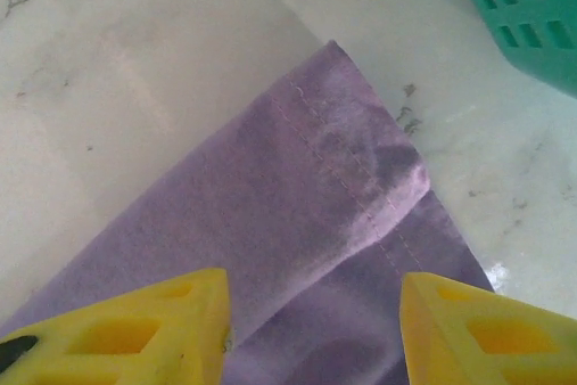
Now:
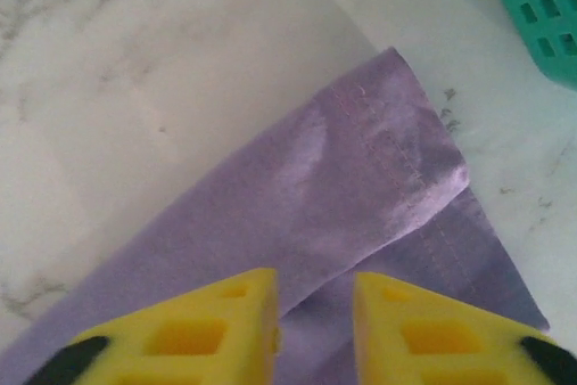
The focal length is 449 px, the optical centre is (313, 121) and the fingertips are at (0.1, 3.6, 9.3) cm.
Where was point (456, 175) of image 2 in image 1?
[415, 176]
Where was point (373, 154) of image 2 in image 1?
[322, 162]
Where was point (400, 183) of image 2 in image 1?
[356, 193]
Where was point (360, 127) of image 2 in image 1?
[303, 132]
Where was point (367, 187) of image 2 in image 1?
[318, 200]
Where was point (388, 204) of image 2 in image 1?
[345, 217]
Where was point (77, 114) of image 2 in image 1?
out of view
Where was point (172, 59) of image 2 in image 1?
[94, 69]
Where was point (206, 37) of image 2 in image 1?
[130, 41]
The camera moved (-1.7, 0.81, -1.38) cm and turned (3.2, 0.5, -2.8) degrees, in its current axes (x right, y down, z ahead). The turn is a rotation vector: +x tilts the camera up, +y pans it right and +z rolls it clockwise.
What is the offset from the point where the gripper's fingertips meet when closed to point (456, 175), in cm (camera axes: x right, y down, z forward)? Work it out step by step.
In image 1: (415, 176)
Lens distortion: small
With the camera's turn undone = (415, 176) rotated by (-3.2, -0.5, 2.8) degrees = (408, 206)
Disparity in x = 408 - 456 = -48 px
Pixels from centre = 408 - 313 = 95 px
Depth = (focal length * move right - pixels from centre * move ahead) / disparity = (449 * (-1.7) - 95 * (-1.38)) / (-48) = (-763.3 - (-131.1)) / (-48) = -632.2 / (-48) = 13.2 cm
Right of the camera = (x - centre x) * depth / focal length = (456 - 313) * 13.2 / 449 = 4.2 cm
Down from the camera = (y - centre y) * depth / focal length = (175 - 121) * 13.2 / 449 = 1.6 cm
Offset = (right, down, depth) - fingertips = (4.2, 1.6, 13.2) - (0.1, 3.6, 9.3) = (4.1, -2.0, 3.9) cm
Between the fingers? no
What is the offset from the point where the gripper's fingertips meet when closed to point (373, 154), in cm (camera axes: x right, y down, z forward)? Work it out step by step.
In image 1: (322, 162)
Lens distortion: small
With the camera's turn undone = (322, 162) rotated by (-3.2, -0.5, 2.8) degrees = (315, 188)
Disparity in x = 315 - 373 = -58 px
Pixels from centre = 315 - 313 = 2 px
Depth = (focal length * move right - pixels from centre * move ahead) / disparity = (449 * (-1.7) - 2 * (-1.38)) / (-58) = (-763.3 - (-2.76)) / (-58) = -760.54 / (-58) = 13.1 cm
Right of the camera = (x - centre x) * depth / focal length = (373 - 313) * 13.1 / 449 = 1.8 cm
Down from the camera = (y - centre y) * depth / focal length = (154 - 121) * 13.1 / 449 = 1.0 cm
Offset = (right, down, depth) - fingertips = (1.8, 1.0, 13.1) - (0.1, 3.6, 9.3) = (1.7, -2.6, 3.8) cm
Between the fingers? no
